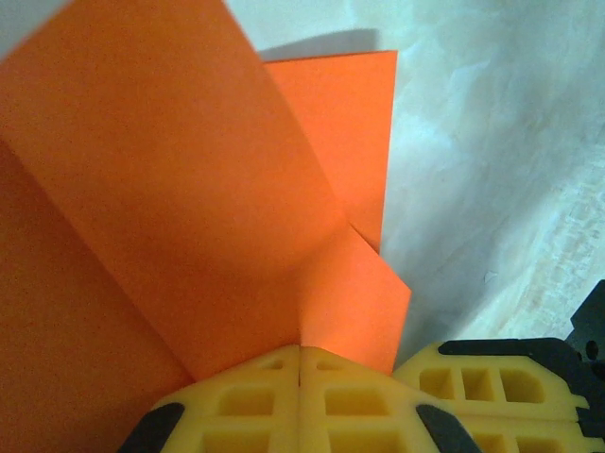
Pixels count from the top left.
At what distance from the camera does the spot at pixel (471, 343) appear?
A. 0.077 meters B. 0.126 meters C. 0.047 meters D. 0.029 meters
-> B
Estimate the camera's range to the paper at (189, 189).
A. 0.035 meters B. 0.060 meters C. 0.020 meters
-> B
Looking at this photo, would you say the spot at pixel (412, 408) is nearer to the camera than the spot at pixel (560, 222)?
A. No B. Yes
-> B
Say the depth of the spot at pixel (541, 32).
A. 0.124 meters B. 0.074 meters C. 0.209 meters
-> A
How far is the spot at pixel (435, 105) from me, looking through this camera?
A. 0.052 meters B. 0.098 meters
-> B
